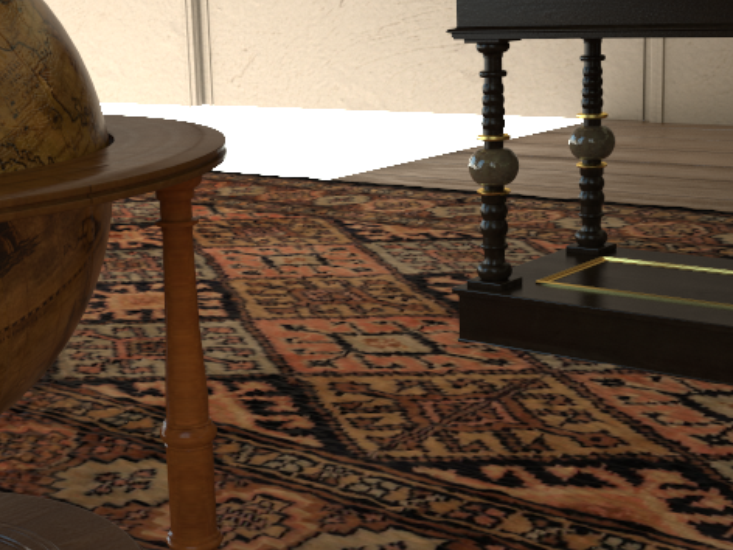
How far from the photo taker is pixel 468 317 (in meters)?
4.52

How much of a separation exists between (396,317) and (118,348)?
98 centimetres

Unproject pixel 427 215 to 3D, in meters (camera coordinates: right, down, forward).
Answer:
(0.29, -0.29, 6.82)

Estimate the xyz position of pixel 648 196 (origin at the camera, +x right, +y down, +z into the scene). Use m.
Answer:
(1.44, -0.40, 7.31)

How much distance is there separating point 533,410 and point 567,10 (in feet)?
3.89

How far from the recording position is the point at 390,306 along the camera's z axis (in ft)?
16.5

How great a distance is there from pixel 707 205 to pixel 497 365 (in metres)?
3.09

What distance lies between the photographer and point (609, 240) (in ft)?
20.0

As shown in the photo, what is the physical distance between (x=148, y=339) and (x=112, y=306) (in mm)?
529

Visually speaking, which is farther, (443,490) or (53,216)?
(443,490)

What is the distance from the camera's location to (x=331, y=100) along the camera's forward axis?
12.4 meters

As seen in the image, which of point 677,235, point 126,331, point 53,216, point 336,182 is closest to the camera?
point 53,216

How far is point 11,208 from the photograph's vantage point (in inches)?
64.3

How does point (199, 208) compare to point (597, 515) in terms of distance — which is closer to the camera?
point (597, 515)

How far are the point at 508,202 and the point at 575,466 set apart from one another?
150 inches

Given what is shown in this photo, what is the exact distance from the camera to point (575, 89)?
1092 cm

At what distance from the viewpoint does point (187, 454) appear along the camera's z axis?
88.0 inches

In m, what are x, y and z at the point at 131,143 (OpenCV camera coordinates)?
(-0.36, -0.20, 2.08)

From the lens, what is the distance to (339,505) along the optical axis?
10.4ft

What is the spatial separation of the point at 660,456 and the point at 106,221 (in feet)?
6.04

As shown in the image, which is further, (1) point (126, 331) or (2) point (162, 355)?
(1) point (126, 331)

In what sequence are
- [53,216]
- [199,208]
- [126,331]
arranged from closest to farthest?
[53,216] < [126,331] < [199,208]

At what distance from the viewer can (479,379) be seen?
4.13 metres
